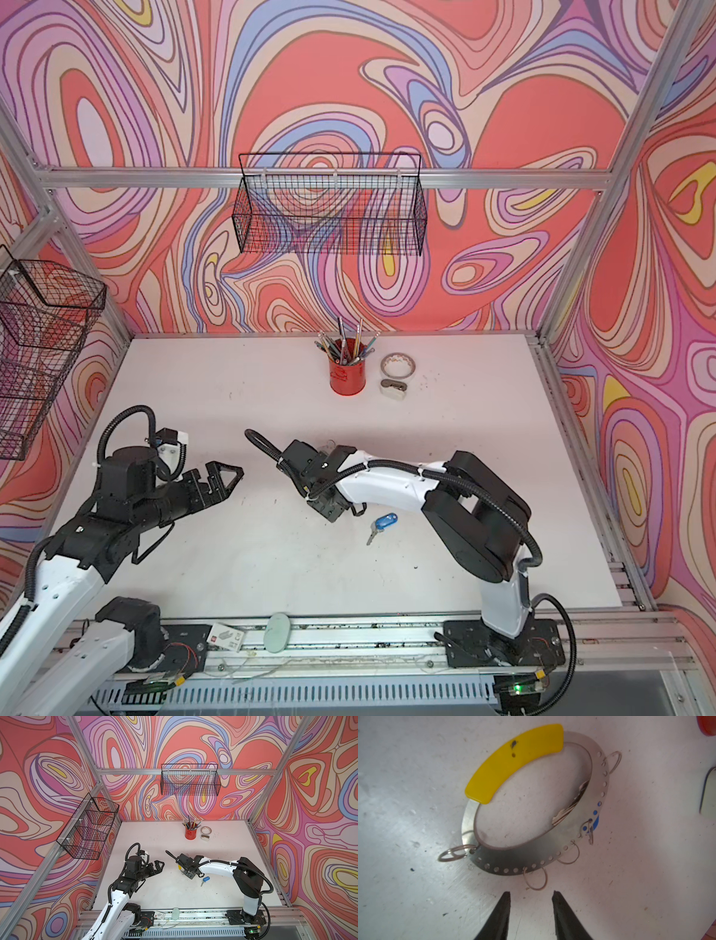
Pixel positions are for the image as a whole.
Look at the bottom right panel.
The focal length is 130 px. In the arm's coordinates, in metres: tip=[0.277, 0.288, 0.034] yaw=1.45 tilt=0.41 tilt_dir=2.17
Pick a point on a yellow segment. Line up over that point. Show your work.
Yellow segment: pixel (512, 764)
Spot straight below the gripper: (520, 880)
Gap right in the image ≈ -0.006 m
Gap up in the image ≈ 0.092 m
Image right, in the arm's axes = (cos(yaw), sin(yaw)) = (cos(1.45), sin(1.45)) = (0.121, 0.993)
Image up, in the arm's axes = (-sin(yaw), cos(yaw)) = (-0.993, 0.121)
Move = gap right × image right + gap up × image up = -0.006 × (0.121, 0.993) + 0.092 × (-0.993, 0.121) = (-0.092, 0.005) m
Target = tip + move = (0.277, 0.288) + (-0.092, 0.005) = (0.185, 0.293) m
Distance to move = √((-0.092)² + 0.005²) = 0.092 m
Lined up before moving (within 0.02 m)? 0.092 ≥ 0.02, so no
